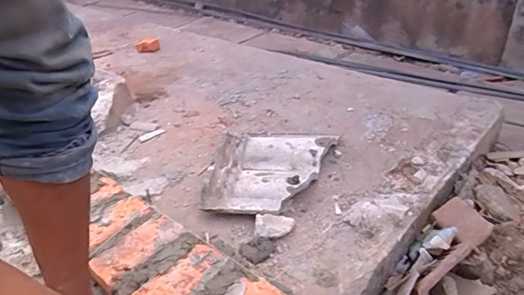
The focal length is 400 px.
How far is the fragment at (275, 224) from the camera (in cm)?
75.9
